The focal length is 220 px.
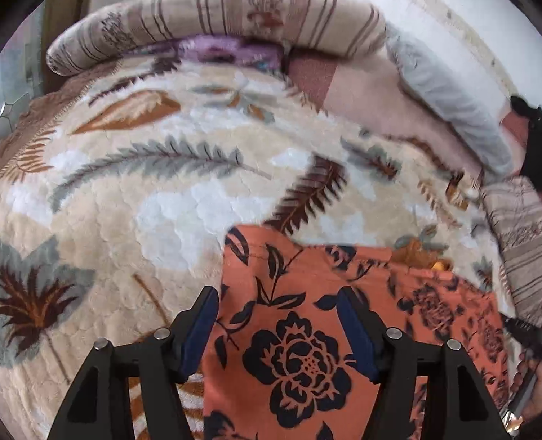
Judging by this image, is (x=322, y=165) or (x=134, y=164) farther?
(x=322, y=165)

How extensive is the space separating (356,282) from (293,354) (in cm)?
8.7

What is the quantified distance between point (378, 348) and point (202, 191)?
0.631 ft

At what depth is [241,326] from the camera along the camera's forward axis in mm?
122

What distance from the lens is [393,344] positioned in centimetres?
6.3

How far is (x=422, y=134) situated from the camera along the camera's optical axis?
456 millimetres

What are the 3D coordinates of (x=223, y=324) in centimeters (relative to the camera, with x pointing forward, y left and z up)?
(11.9, 2.8, -6.2)

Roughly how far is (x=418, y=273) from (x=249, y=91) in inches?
15.74

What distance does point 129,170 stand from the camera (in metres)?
0.191

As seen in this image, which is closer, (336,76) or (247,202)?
(247,202)

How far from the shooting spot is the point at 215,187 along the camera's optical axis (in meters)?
0.215

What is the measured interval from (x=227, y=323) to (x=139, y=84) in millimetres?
414

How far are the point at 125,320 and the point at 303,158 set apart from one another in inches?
10.75

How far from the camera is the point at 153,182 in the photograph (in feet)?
0.631

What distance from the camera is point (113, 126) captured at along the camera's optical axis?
221 millimetres

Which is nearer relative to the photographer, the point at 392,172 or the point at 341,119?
the point at 392,172

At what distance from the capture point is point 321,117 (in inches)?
15.87

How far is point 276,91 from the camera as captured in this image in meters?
0.392

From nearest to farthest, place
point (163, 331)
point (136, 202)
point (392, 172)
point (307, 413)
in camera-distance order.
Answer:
point (163, 331), point (307, 413), point (136, 202), point (392, 172)

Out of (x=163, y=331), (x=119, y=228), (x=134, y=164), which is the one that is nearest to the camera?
(x=163, y=331)

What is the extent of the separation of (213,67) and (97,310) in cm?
44.2

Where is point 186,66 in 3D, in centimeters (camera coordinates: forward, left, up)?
(34.2, 16.9, 31.1)

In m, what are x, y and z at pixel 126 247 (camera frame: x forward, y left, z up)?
(0.148, 0.115, -0.020)
